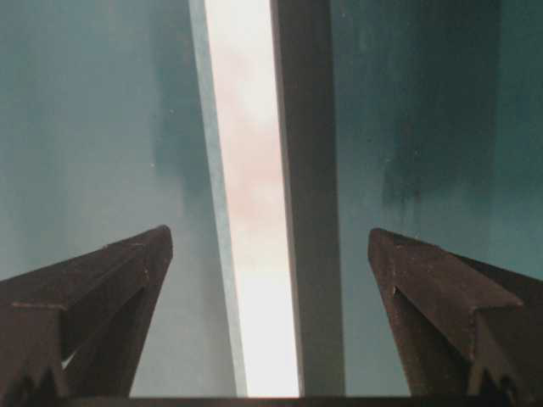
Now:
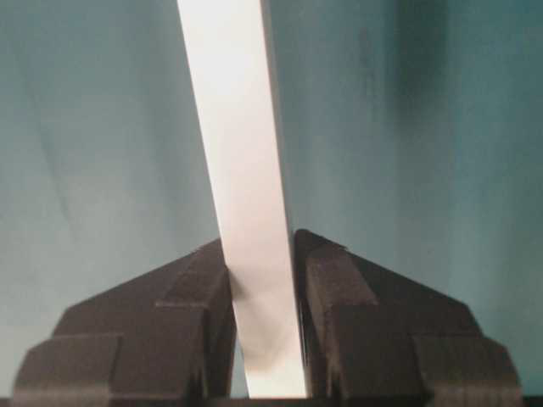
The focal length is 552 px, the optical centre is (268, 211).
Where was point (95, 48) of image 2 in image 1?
out of view
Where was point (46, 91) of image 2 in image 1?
out of view
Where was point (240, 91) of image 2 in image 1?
moved
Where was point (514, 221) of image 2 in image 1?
out of view
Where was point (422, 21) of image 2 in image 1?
[519, 98]
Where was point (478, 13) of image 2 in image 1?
out of view
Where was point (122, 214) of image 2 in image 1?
out of view
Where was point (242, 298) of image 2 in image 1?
moved
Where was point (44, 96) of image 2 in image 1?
out of view
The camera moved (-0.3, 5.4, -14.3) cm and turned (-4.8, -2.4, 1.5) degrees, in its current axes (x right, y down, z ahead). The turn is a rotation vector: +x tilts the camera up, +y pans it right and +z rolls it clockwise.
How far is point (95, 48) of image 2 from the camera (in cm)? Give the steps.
In image 1: out of view, so can't triangulate
Estimated depth ≈ 32.0 cm
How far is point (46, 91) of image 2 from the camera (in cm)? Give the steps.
In image 1: out of view, so can't triangulate
Estimated depth ≈ 33.4 cm
